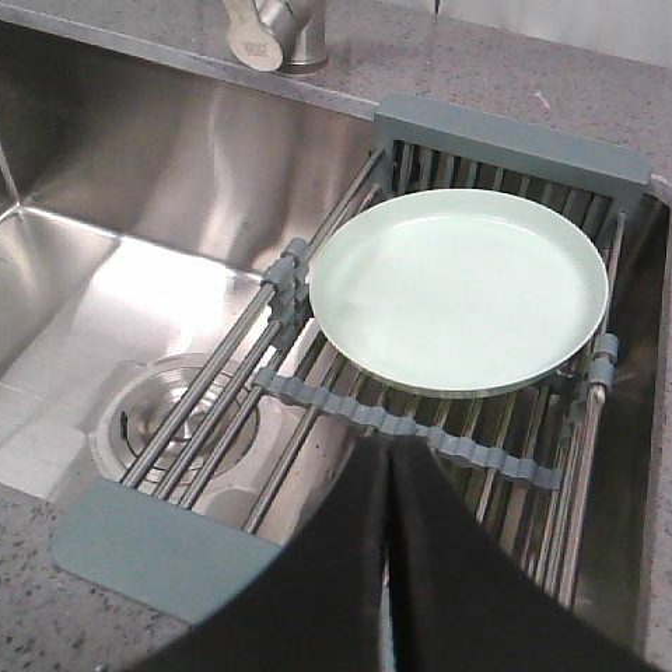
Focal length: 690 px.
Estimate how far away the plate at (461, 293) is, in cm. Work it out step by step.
Physical size ≈ 17.1 cm
Endpoints: (310, 293), (608, 293)
Apparent size = 608 - 310 = 298 px
Depth = focal length * physical size / apparent size = 690 * 17.1 / 298 = 39.6 cm
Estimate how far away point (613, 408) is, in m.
0.335
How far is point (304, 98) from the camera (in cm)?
49.9
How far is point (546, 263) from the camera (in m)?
0.442
